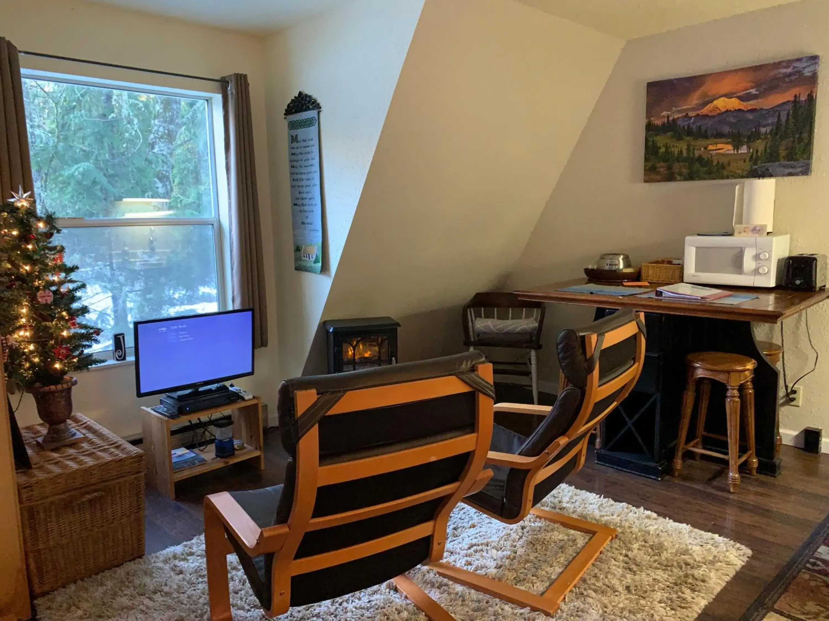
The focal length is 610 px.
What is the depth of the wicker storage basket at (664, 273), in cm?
342.2
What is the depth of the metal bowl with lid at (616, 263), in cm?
356.4
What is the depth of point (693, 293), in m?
2.88
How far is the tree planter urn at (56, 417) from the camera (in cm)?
239.8
